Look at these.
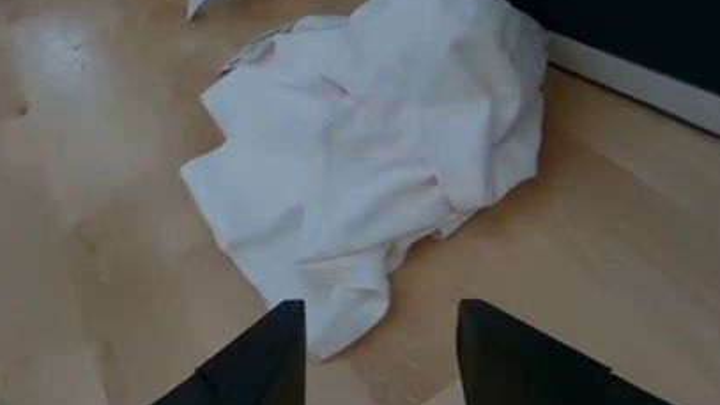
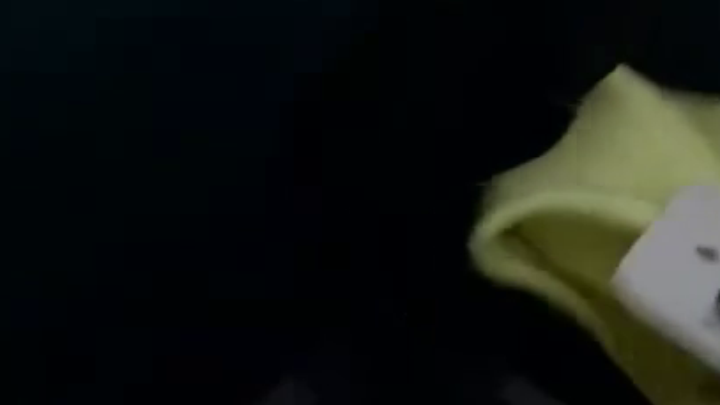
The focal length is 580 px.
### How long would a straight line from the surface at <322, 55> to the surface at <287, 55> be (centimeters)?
0.8 cm.

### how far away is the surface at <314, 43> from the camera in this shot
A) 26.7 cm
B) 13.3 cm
B

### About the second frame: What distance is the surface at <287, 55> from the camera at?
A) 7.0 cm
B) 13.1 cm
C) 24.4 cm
B

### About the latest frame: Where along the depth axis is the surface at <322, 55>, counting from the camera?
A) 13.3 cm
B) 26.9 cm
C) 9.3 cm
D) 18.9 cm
A

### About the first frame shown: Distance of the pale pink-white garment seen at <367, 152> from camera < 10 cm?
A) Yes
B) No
B

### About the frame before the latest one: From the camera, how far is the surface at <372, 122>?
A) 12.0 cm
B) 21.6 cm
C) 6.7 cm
B

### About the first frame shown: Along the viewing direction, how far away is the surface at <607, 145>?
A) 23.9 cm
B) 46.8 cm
A

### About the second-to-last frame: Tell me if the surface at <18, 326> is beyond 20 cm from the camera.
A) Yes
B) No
A

